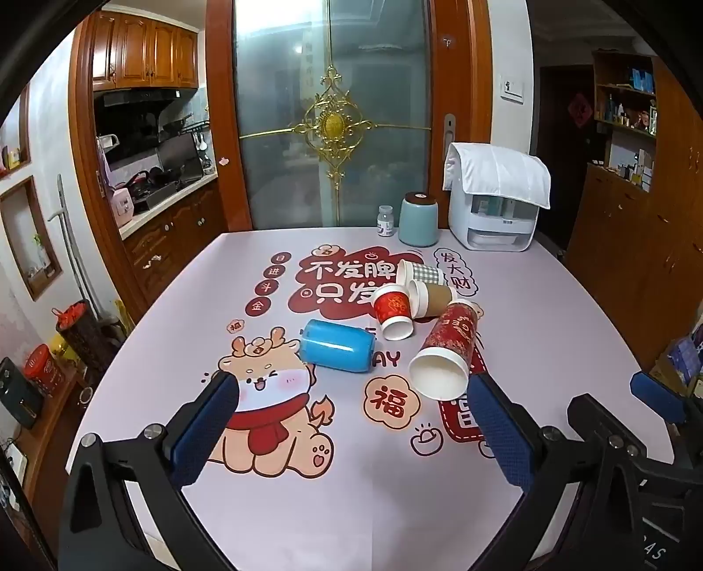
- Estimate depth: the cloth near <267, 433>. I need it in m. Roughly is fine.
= 0.33
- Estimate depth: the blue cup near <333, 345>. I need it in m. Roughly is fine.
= 0.39
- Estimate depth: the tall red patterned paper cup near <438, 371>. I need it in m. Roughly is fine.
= 0.36
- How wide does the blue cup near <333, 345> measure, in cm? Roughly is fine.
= 7
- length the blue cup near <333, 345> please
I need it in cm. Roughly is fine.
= 11
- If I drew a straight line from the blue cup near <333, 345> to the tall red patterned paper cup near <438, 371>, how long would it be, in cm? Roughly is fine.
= 16
